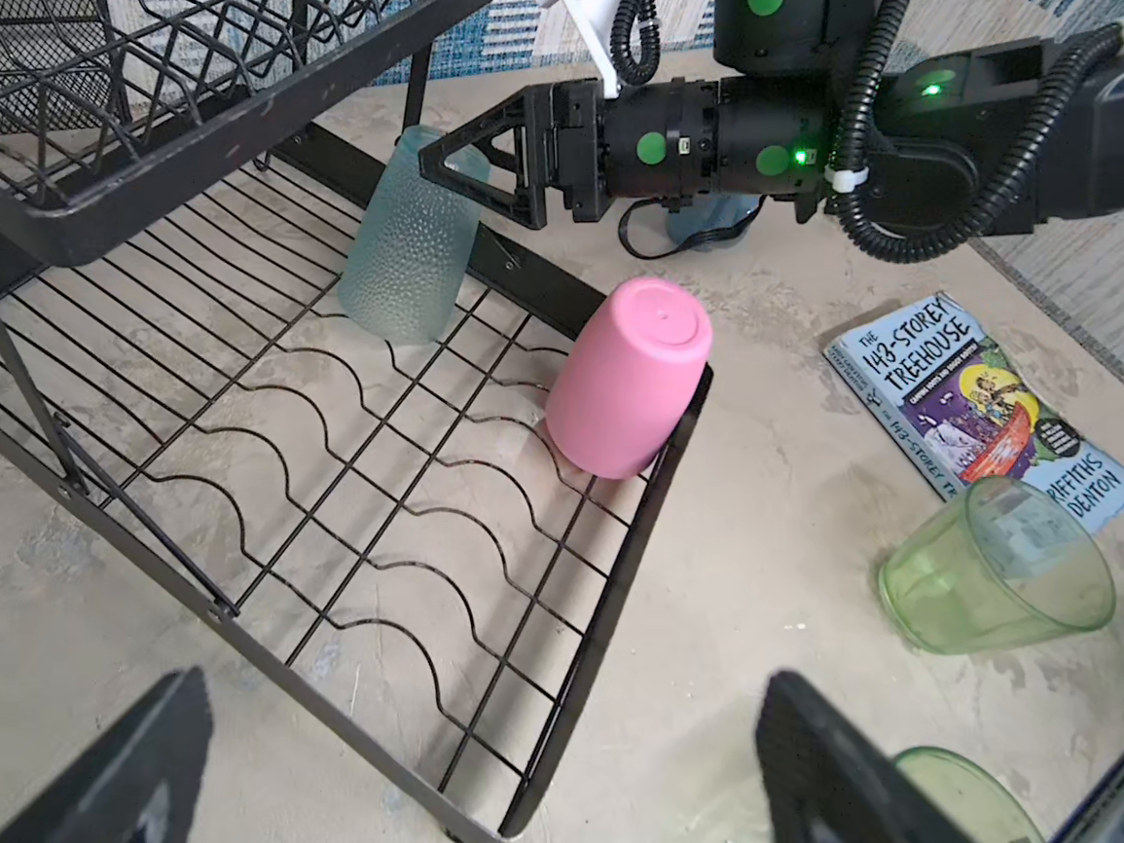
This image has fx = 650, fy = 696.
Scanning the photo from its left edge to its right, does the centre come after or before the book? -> Before
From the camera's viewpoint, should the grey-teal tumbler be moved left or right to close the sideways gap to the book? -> Right
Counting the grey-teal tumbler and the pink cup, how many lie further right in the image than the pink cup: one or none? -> None
